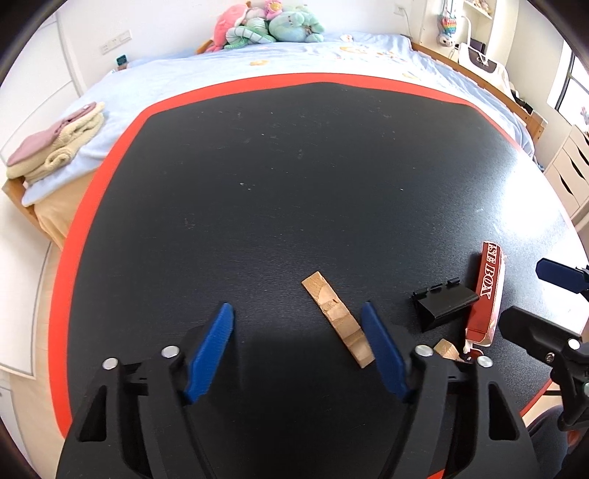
[INFO] the black table at (295, 184) compared to the thin wooden strip at (337, 318), nearer: the thin wooden strip
[INFO] distance the black table at (295, 184) to the thin wooden strip at (337, 318): 10 cm
